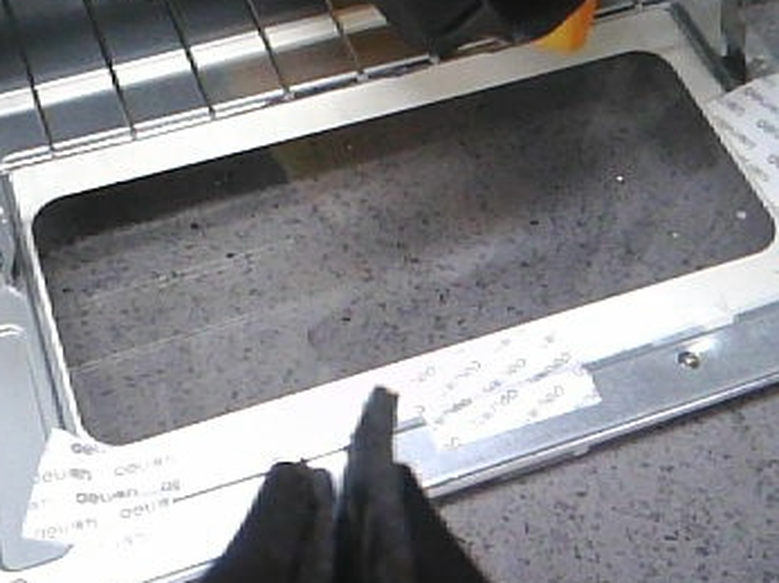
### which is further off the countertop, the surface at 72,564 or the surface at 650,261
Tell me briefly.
Of the surface at 72,564 and the surface at 650,261, the surface at 72,564 is higher.

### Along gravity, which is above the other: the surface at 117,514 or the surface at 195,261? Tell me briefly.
Of the surface at 117,514 and the surface at 195,261, the surface at 117,514 is higher.

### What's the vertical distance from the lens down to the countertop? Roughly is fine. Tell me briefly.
The camera is 12 inches above the countertop.

